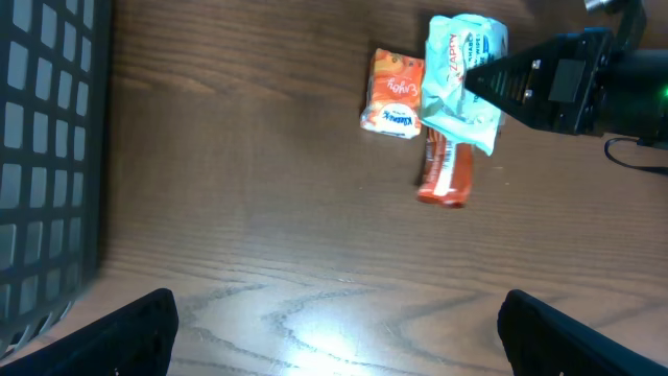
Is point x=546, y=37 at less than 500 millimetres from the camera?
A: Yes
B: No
A: Yes
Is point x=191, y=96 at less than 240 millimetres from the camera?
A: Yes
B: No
B: No
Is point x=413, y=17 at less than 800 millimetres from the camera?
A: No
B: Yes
B: Yes
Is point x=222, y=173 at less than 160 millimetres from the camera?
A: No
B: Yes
A: No
